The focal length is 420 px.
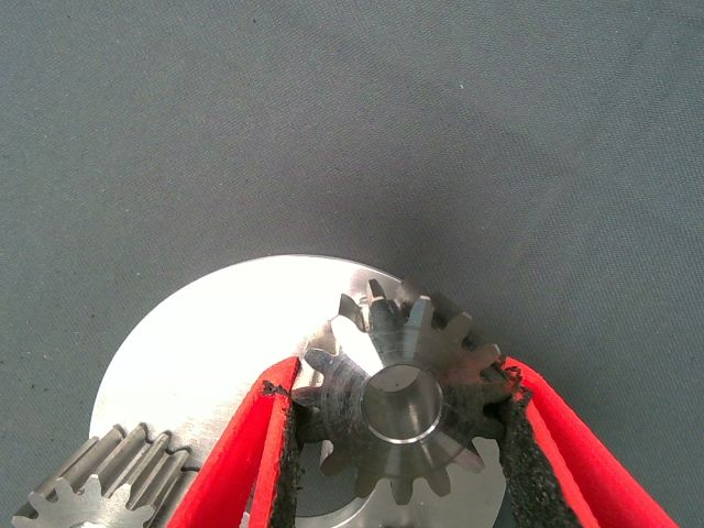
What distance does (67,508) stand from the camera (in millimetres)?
108

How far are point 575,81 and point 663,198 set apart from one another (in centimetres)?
4.7

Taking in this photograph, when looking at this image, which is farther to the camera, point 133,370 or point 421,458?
point 133,370

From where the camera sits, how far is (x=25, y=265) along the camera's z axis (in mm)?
129

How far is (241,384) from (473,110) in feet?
0.37

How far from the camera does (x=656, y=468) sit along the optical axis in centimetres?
14.9

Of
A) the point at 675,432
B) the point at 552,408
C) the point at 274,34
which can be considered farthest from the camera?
the point at 675,432

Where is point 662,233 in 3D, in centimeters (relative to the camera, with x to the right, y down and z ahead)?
(10.0, -0.8, 13.7)

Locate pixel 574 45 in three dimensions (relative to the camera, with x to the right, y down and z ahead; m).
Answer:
(0.066, -0.065, 0.129)

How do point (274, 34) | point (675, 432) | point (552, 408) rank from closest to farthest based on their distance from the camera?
point (552, 408) → point (274, 34) → point (675, 432)

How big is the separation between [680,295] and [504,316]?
60mm

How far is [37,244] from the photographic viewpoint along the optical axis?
0.13 m

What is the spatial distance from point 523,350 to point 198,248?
11.0cm

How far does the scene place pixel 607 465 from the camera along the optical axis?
0.07 meters

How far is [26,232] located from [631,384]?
0.20 meters

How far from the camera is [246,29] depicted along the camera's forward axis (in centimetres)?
12.4

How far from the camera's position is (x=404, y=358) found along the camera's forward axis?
76mm

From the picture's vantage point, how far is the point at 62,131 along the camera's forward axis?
12.4 centimetres

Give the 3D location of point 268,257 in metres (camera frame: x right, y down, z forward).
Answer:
(-0.027, 0.000, 0.129)

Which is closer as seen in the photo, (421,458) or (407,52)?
(421,458)

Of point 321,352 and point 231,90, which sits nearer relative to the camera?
point 321,352

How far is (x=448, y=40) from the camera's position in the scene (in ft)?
0.42
